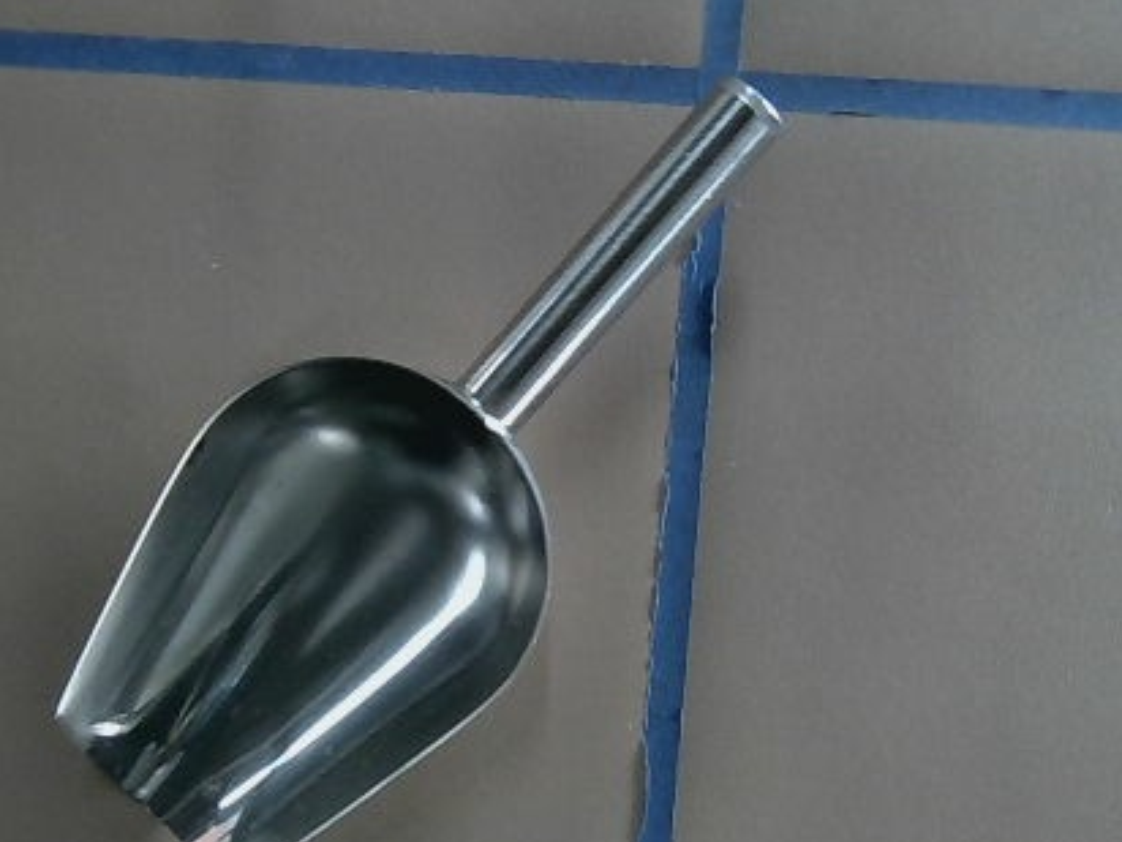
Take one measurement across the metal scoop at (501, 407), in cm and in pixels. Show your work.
Actual size ≈ 23.4 cm
Edges: (122, 787), (754, 155)
Apparent size = √((754 − 122)² + (787 − 155)²) = 894 px
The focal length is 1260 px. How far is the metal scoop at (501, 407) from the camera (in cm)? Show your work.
Depth = focal length × actual size / apparent size = 1260 × 23.4 / 894 = 33.0 cm
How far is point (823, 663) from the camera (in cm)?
35.5
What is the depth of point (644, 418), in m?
0.35
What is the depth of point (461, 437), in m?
0.31
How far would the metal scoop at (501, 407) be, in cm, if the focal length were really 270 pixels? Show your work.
Depth = focal length × actual size / apparent size = 270 × 23.4 / 894 = 7.1 cm
